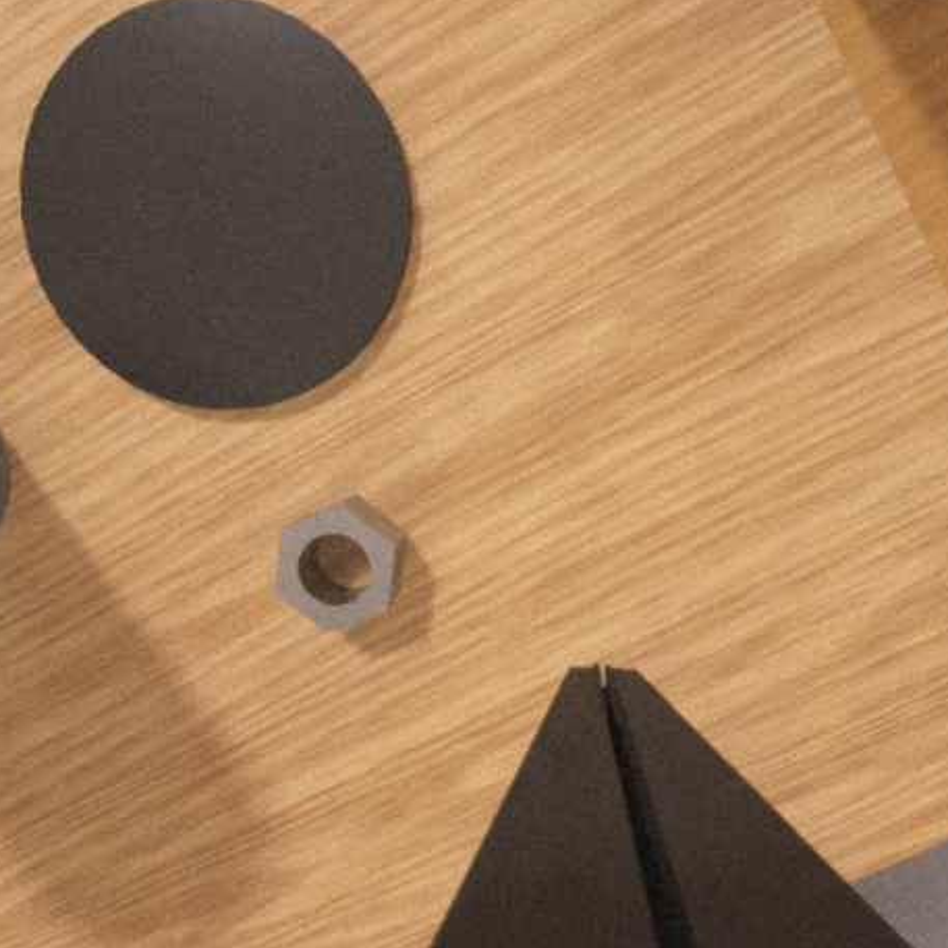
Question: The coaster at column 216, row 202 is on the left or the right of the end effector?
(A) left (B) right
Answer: A

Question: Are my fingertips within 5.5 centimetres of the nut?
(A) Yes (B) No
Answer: B

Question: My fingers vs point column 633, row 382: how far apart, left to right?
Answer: 1.1 centimetres right

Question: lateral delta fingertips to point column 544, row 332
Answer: 0.9 centimetres left

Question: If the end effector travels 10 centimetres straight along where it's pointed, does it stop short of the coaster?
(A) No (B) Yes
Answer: A

